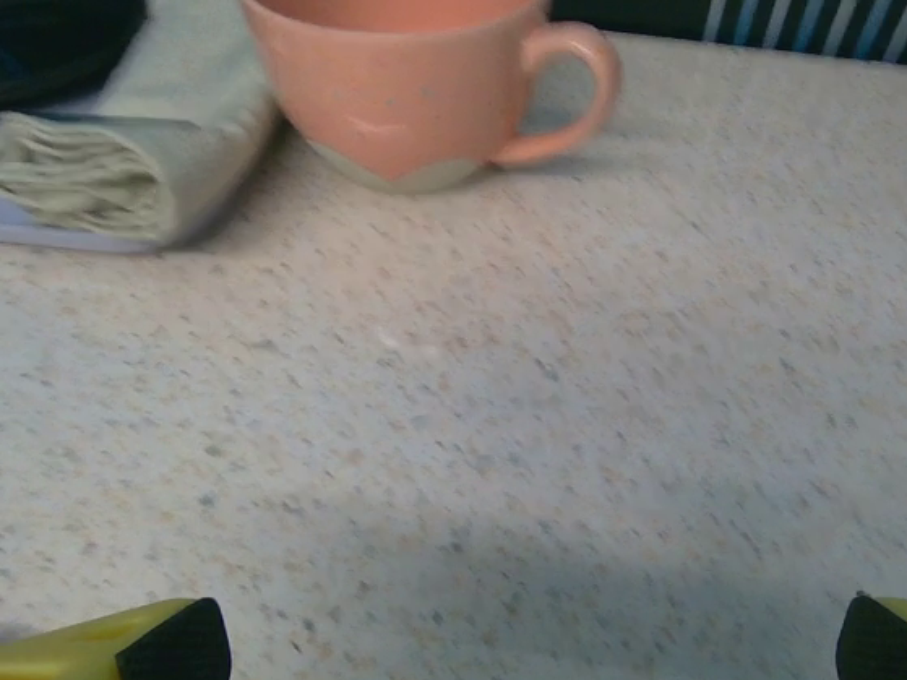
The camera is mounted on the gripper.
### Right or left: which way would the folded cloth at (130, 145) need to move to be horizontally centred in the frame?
right

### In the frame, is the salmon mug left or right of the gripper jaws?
left

